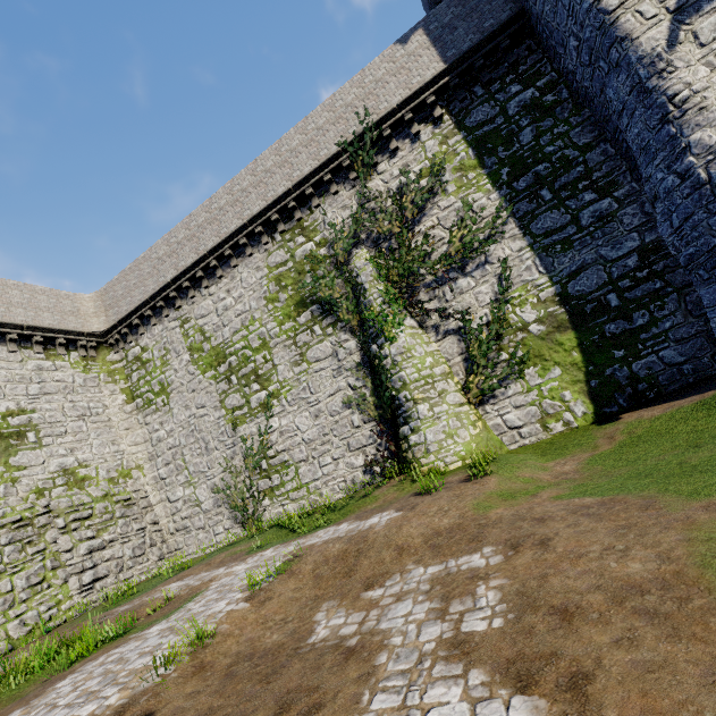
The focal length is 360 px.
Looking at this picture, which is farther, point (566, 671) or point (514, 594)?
point (514, 594)

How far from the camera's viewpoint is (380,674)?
4.15 m

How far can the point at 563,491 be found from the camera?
7857 mm

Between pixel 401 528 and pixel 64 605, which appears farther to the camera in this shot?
pixel 64 605

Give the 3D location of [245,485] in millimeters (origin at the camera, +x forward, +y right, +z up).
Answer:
(16542, -5131, -5796)

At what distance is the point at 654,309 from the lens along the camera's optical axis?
1132 cm

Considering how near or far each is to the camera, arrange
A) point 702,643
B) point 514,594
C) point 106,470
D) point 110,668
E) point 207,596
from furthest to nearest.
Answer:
1. point 106,470
2. point 207,596
3. point 110,668
4. point 514,594
5. point 702,643

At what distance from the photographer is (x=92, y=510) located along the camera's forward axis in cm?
1622

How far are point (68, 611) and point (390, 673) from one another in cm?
1584

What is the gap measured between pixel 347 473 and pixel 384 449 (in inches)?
75.1

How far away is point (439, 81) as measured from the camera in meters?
14.1

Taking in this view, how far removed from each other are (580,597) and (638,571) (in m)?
0.79

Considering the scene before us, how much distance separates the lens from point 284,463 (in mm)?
16092

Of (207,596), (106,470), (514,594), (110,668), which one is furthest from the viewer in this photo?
(106,470)

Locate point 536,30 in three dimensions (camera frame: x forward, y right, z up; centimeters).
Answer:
(1291, 631, 1162)

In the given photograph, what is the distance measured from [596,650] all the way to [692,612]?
102 centimetres

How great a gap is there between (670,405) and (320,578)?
1001cm

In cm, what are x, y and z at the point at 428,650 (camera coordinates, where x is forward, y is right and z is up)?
(424, 82, -343)

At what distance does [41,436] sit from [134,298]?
309 inches

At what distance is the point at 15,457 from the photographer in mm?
15145

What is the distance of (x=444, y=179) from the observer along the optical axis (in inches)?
557

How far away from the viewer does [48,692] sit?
22.6 ft

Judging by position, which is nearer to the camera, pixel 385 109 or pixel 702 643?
pixel 702 643
